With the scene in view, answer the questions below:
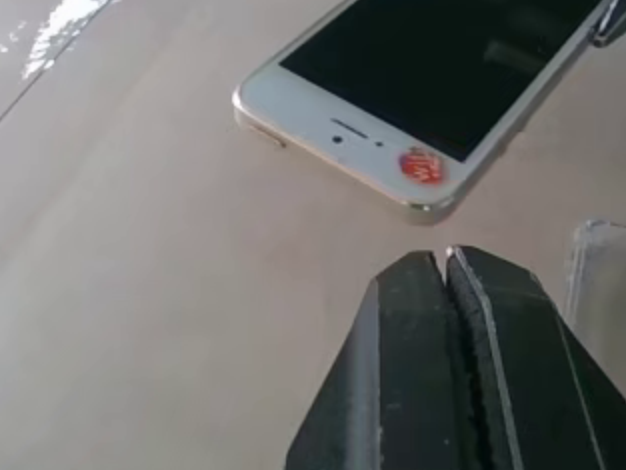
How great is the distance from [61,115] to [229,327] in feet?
0.33

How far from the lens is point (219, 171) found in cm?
23.7

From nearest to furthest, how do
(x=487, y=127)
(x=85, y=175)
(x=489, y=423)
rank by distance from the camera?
(x=489, y=423) → (x=487, y=127) → (x=85, y=175)

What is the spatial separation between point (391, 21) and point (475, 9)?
2.2cm

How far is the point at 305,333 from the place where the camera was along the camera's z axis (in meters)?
0.20

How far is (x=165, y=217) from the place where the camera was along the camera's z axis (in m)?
0.23

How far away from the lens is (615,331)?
0.654 ft

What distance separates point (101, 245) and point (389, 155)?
0.300 feet

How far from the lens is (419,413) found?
63 millimetres

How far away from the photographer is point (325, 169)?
179 mm

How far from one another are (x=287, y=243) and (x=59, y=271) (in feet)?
0.20

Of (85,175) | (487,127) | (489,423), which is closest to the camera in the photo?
(489,423)

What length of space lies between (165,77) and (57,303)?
3.56 inches

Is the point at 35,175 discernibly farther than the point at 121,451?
Yes

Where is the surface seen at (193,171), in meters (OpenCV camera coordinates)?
(-0.035, -0.019, 0.237)

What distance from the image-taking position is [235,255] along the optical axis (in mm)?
217

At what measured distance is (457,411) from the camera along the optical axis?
2.52 inches

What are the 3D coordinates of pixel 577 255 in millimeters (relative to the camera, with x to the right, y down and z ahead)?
(74, 6, 216)

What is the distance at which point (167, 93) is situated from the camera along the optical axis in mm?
259

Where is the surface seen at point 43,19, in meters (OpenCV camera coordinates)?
(-0.095, -0.076, 0.283)

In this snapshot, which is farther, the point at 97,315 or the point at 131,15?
the point at 131,15

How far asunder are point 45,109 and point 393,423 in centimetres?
22.2

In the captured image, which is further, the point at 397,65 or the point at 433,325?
the point at 397,65
